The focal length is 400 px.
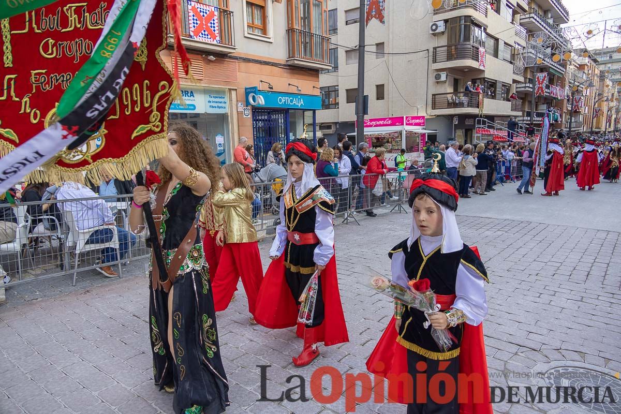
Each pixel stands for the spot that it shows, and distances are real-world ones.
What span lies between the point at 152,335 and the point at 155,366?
0.33 m

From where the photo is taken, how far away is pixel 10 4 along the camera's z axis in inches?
62.9

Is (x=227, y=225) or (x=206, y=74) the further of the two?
(x=206, y=74)

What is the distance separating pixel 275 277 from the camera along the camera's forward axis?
12.9 ft

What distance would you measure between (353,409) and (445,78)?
28.9 metres

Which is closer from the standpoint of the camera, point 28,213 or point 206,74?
point 28,213

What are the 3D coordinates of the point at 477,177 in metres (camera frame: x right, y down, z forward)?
(6.13, -1.09, 14.55)

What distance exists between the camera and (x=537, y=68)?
43000mm

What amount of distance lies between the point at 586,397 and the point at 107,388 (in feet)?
12.4

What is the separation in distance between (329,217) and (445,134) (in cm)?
2885

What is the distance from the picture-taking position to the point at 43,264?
216 inches

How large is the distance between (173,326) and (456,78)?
31262 millimetres

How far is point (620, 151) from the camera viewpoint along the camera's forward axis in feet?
60.2

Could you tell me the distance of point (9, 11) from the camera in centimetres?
161

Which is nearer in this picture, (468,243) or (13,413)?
(13,413)

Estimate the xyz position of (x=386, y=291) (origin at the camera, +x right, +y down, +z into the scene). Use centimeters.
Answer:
(42, 47, 219)

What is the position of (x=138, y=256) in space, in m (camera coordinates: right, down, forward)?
(-2.76, 0.79, 6.37)

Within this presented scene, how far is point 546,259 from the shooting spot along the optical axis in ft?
22.0

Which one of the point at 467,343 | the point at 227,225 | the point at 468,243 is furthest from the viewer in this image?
the point at 468,243

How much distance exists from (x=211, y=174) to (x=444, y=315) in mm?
1829

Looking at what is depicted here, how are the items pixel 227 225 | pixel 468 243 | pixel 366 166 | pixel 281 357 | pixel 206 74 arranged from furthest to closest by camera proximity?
pixel 206 74, pixel 366 166, pixel 468 243, pixel 227 225, pixel 281 357

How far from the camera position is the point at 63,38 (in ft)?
6.15

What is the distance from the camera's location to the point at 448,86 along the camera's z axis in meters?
28.7
